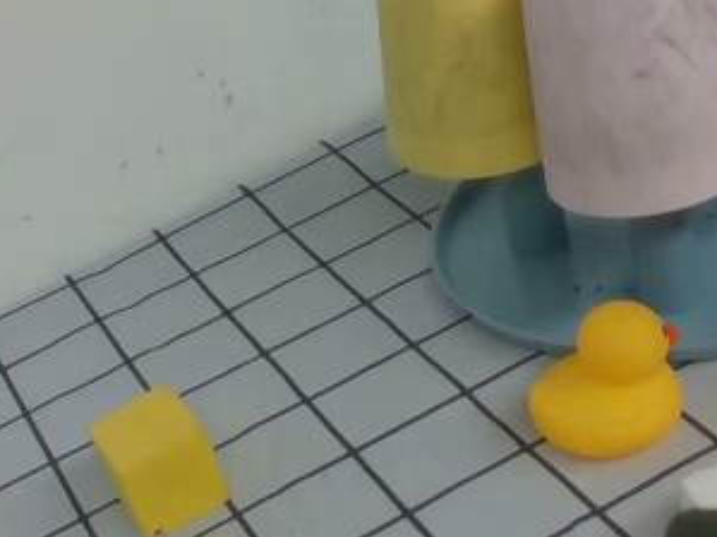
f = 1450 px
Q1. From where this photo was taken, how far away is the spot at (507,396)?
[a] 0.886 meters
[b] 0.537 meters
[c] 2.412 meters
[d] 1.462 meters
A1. b

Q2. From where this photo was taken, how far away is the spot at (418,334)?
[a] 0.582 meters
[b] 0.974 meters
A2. a

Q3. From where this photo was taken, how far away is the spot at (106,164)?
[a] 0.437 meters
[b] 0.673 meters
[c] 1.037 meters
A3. b

